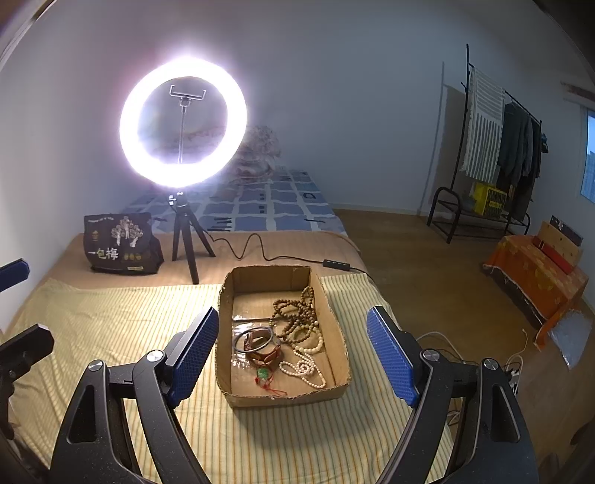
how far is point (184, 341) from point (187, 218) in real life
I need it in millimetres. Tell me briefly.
The real-world distance between point (187, 218) and point (184, 341) is approximately 441 mm.

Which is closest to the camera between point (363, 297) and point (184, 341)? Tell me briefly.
For point (363, 297) versus point (184, 341), closer to the camera is point (184, 341).

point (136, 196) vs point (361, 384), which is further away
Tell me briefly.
Measured from the camera, the farther of point (136, 196) and point (361, 384) is point (136, 196).

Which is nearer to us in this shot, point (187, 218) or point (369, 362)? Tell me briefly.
Between point (187, 218) and point (369, 362), the one more in the foreground is point (369, 362).

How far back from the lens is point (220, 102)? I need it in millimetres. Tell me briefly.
Point (220, 102) sits 360 mm from the camera.

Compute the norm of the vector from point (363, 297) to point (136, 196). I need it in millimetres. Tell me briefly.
Point (363, 297) and point (136, 196) sit about 1230 mm from each other.

